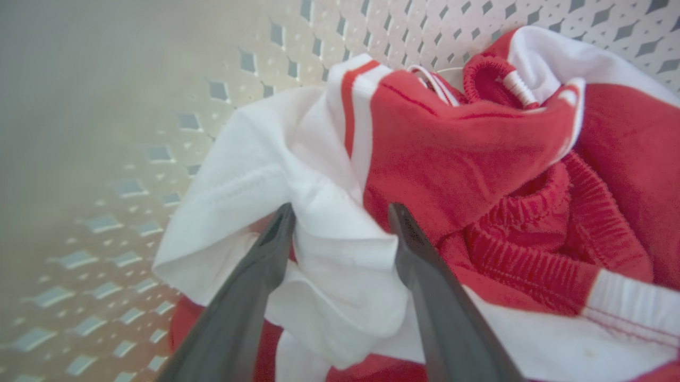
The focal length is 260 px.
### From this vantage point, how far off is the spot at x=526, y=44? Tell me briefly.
The spot at x=526, y=44 has a depth from the camera of 14.2 cm.

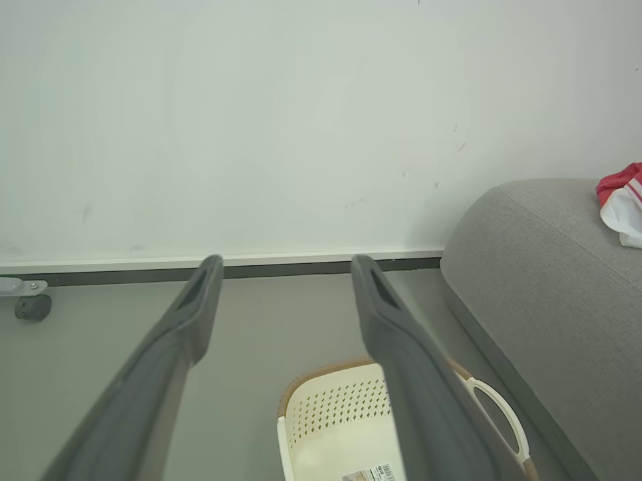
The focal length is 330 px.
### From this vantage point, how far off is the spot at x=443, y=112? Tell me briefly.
The spot at x=443, y=112 has a depth from the camera of 69.0 cm.

